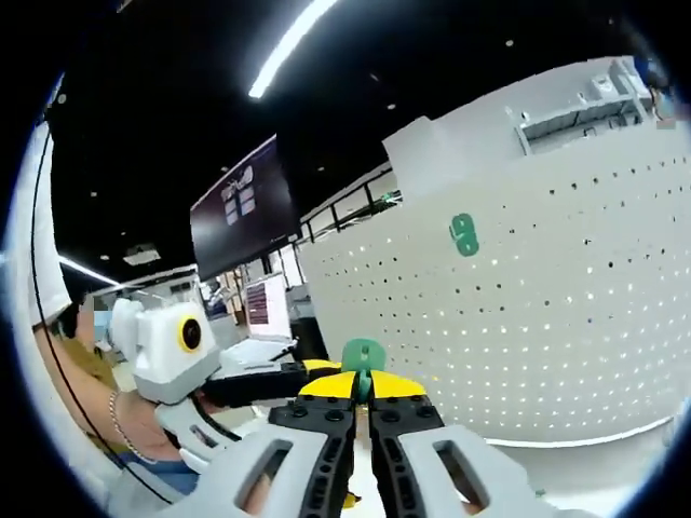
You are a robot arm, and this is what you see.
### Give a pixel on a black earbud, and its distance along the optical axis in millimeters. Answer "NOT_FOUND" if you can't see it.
NOT_FOUND

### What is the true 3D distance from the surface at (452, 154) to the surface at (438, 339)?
roughly 2707 mm

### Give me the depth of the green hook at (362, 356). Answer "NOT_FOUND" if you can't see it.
roughly 118 mm

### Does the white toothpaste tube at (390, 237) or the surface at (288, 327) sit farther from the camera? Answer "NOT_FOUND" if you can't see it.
NOT_FOUND

